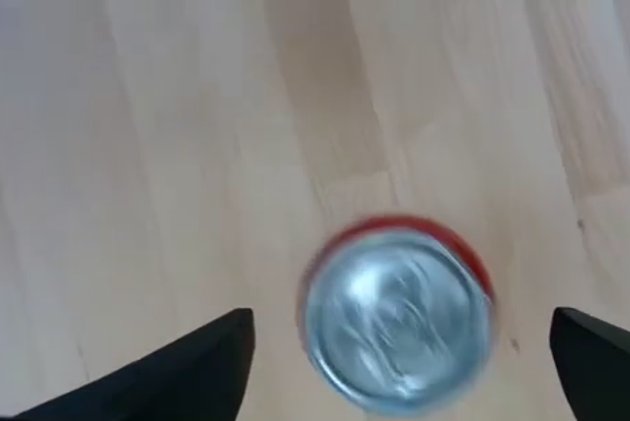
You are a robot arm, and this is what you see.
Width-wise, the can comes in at 10.6 centimeters.
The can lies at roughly 23.8 centimeters from the camera.
